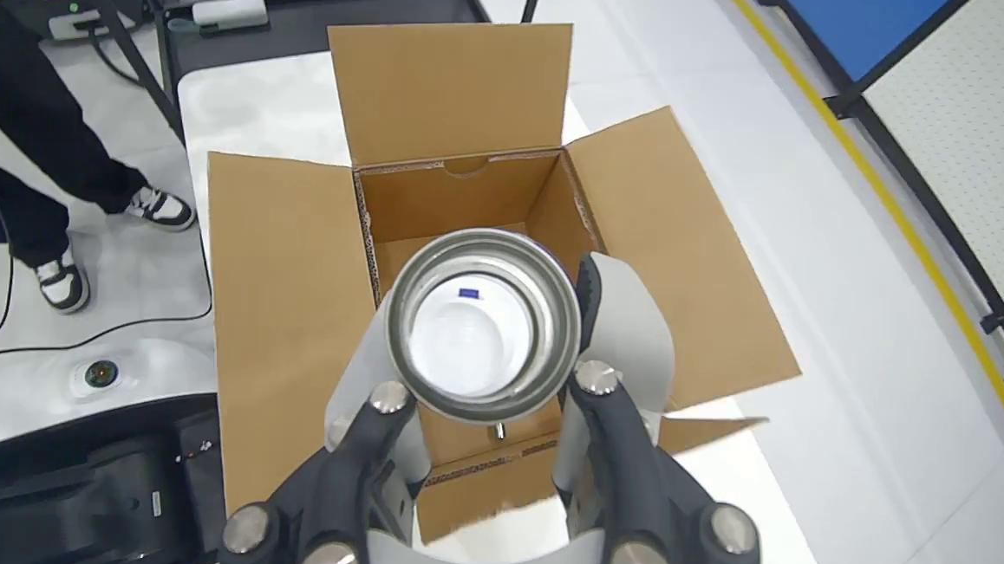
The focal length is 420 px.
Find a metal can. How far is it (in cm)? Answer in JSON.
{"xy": [481, 309], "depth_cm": 9.9}
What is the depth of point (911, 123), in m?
1.702
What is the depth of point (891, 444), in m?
1.328
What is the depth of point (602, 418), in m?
0.083
